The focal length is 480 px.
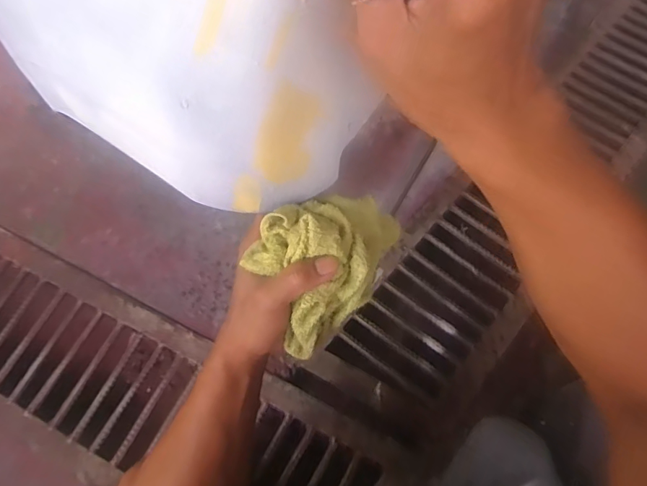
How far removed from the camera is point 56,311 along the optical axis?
101.9cm

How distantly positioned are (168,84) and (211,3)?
0.218 feet

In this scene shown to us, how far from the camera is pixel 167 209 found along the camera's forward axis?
1.035m

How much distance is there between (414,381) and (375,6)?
0.836 metres

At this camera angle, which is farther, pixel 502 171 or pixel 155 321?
pixel 155 321

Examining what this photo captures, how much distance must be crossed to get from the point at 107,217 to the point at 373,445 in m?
0.730

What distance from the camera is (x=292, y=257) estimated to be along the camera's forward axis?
360 millimetres

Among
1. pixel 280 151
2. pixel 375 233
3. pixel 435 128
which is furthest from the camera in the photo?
pixel 375 233

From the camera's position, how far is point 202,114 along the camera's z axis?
0.988ft

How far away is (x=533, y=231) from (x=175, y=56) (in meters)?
0.224

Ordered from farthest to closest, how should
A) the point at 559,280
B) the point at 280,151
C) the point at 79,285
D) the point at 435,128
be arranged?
the point at 79,285, the point at 280,151, the point at 559,280, the point at 435,128

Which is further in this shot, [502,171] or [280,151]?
[280,151]

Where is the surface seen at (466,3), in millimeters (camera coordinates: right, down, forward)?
(55, -91, 184)

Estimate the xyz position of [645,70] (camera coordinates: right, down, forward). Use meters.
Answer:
(0.838, -0.449, 1.255)

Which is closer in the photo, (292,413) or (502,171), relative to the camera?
(502,171)

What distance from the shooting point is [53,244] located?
1.043m

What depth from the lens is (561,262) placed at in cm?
26.9

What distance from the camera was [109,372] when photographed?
969mm

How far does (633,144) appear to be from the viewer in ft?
3.768

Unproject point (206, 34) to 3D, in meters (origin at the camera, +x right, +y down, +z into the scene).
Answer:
(-0.063, -0.111, 0.258)

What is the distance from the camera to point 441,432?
0.897 m

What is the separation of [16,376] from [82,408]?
159 mm

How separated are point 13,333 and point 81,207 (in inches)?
11.68
